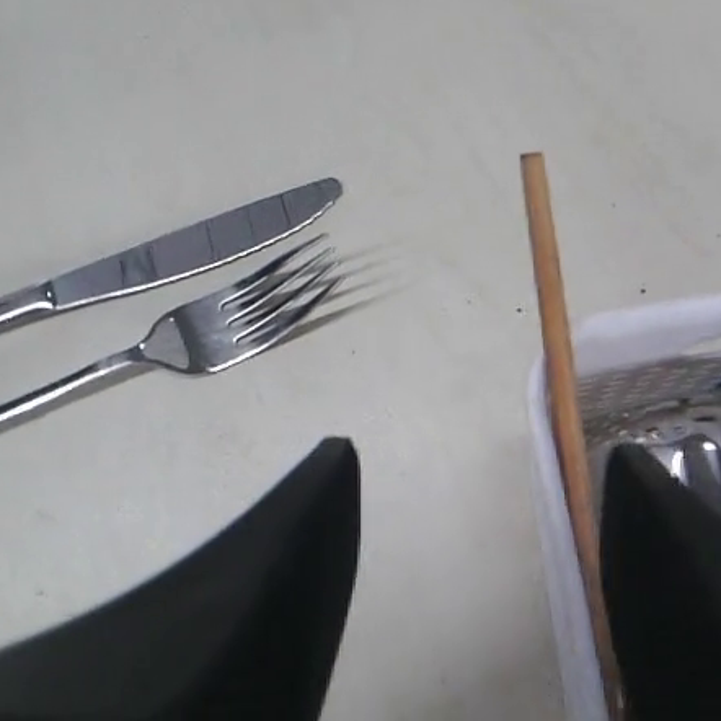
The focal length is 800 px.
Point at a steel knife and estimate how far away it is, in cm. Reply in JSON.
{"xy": [229, 235], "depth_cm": 27.6}
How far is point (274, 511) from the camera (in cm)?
9.1
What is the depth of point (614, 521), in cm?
11.1
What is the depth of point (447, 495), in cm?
25.1
